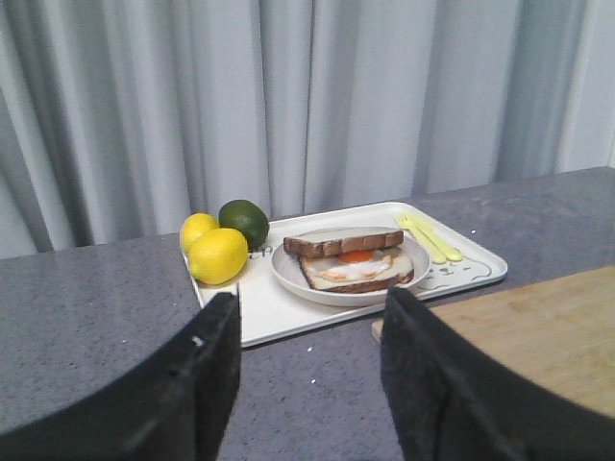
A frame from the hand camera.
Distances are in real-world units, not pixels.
dist the spot at pixel (363, 234) to the spot at pixel (550, 32):
60.6 centimeters
the spot at pixel (507, 358) z-depth:
43.5 centimeters
d(the spot at pixel (272, 28), the spot at pixel (591, 180)):
65.7 centimeters
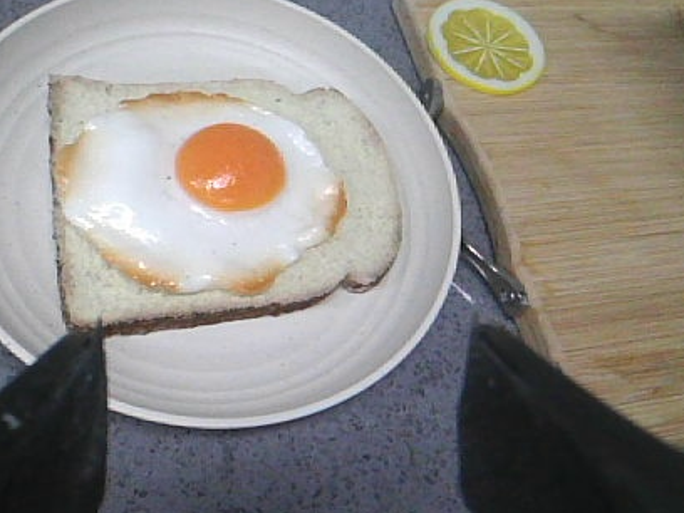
dist the spot at pixel (7, 280) to the spot at pixel (663, 235):
26.9 centimeters
the spot at pixel (659, 196) z-depth:
37.9 centimeters
d(the spot at pixel (9, 118), the spot at pixel (658, 421)):
27.1 centimeters
